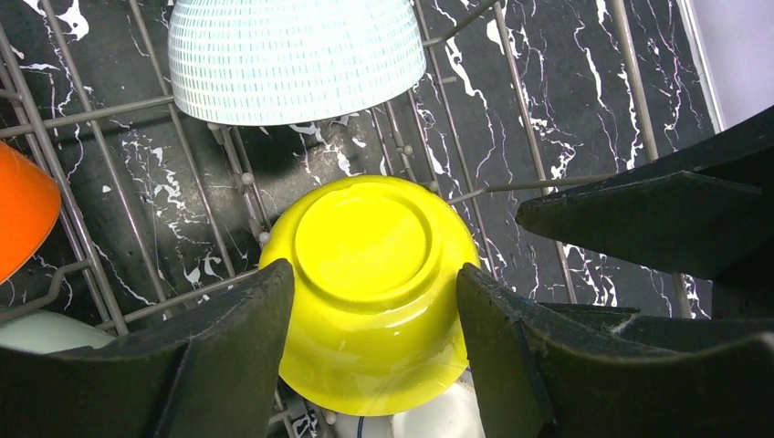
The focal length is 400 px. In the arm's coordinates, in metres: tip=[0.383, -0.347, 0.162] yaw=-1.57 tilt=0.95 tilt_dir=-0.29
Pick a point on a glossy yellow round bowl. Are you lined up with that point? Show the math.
Glossy yellow round bowl: pixel (371, 239)
Where the gripper would land if it went straight down: (373, 269)
Offset right in the picture ≈ 0.003 m
Offset up in the picture ≈ 0.011 m
Picture right, in the arm's axes = (cos(yaw), sin(yaw)) = (cos(-1.57), sin(-1.57)) = (0.001, -1.000)
Picture up, in the arm's axes = (-sin(yaw), cos(yaw)) = (1.000, 0.001)
Move = offset right · picture right + offset up · picture up = 0.003 · (0.001, -1.000) + 0.011 · (1.000, 0.001) = (0.011, -0.003) m
New position = tip + move = (0.383, -0.347) + (0.011, -0.003) = (0.394, -0.350) m
Length of the move = √(0.011² + (-0.003)²) = 0.011 m
Lined up (within 0.02 m)? 0.011 < 0.02, so yes
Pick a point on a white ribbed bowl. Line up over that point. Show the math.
White ribbed bowl: pixel (280, 61)
Where the gripper would land if it went straight down: (373, 269)
Offset right in the picture ≈ -0.036 m
Offset up in the picture ≈ 0.070 m
Picture right, in the arm's axes = (cos(yaw), sin(yaw)) = (cos(-1.57), sin(-1.57)) = (0.001, -1.000)
Picture up, in the arm's axes = (-sin(yaw), cos(yaw)) = (1.000, 0.001)
Move = offset right · picture right + offset up · picture up = -0.036 · (0.001, -1.000) + 0.070 · (1.000, 0.001) = (0.070, 0.036) m
New position = tip + move = (0.383, -0.347) + (0.070, 0.036) = (0.453, -0.311) m
Length of the move = √(0.070² + 0.036²) = 0.079 m
Lined up to begin with (within 0.02 m)? 0.079 ≥ 0.02, so no
